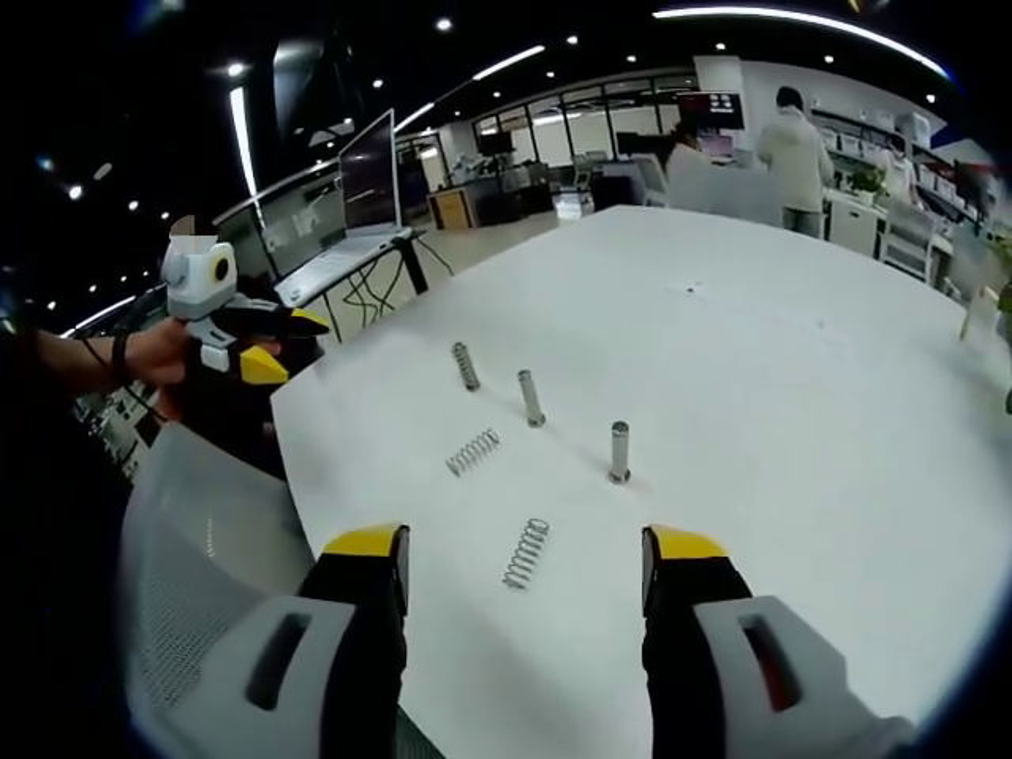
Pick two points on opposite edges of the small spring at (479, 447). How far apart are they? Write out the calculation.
Actual size ≈ 5.4 cm
Endpoints: (452, 470), (496, 433)
Size in the image = √((496 - 452)² + (470 - 433)²) = 57 px
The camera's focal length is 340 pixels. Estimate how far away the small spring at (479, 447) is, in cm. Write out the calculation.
Depth = focal length × actual size / size in the image = 340 × 5.4 / 57 = 32.2 cm
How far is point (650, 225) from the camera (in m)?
0.791
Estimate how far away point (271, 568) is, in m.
0.230
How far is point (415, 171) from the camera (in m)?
4.868
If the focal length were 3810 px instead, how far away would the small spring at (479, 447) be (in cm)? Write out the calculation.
Depth = focal length × actual size / size in the image = 3810 × 5.4 / 57 = 360.9 cm
